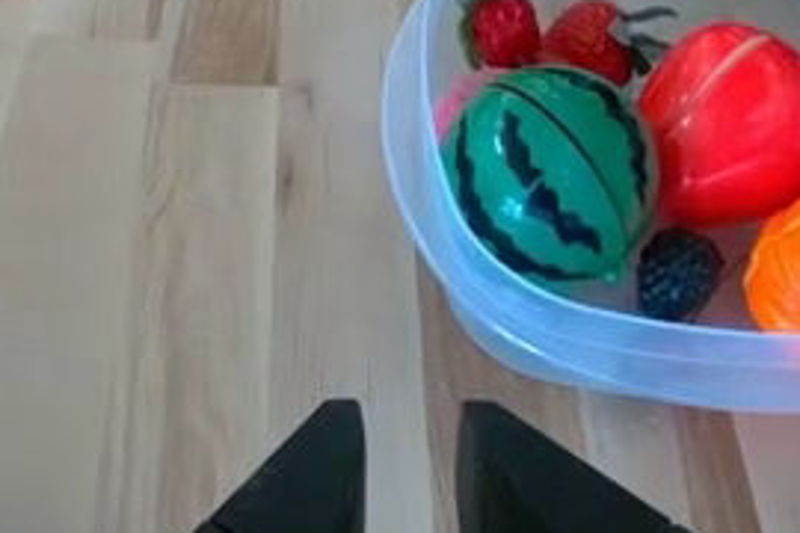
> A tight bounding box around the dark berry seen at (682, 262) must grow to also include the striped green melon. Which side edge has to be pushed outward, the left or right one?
left
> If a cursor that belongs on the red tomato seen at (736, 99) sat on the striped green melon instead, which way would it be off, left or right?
left
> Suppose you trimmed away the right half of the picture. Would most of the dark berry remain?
no
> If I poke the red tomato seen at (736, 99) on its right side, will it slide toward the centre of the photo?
yes
